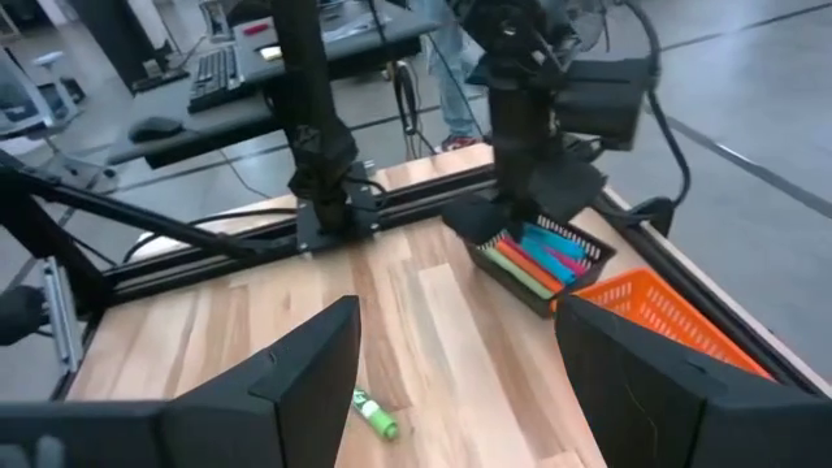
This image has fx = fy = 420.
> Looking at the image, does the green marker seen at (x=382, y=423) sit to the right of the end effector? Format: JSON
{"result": false}
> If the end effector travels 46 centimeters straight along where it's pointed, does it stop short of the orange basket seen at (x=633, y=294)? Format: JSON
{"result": false}
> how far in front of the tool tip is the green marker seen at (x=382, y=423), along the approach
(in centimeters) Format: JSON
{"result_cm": 21.4}
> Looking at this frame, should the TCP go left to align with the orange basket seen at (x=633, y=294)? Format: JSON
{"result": false}
